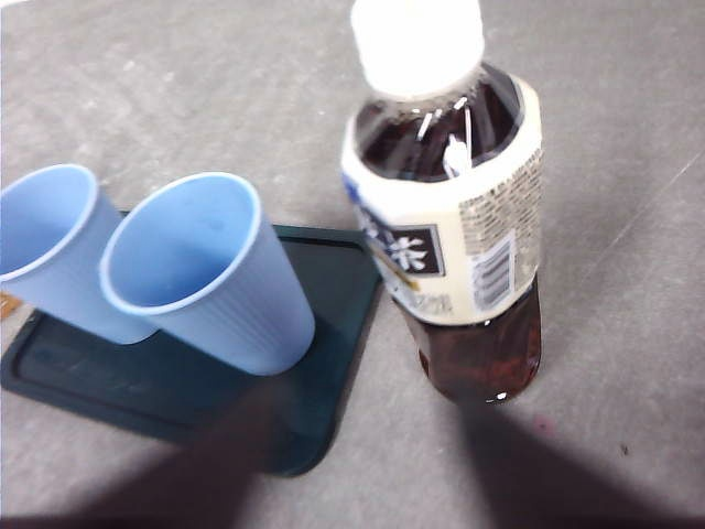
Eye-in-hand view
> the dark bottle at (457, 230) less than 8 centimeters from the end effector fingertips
yes
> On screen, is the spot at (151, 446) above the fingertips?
no
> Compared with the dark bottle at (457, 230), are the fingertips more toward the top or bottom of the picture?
bottom
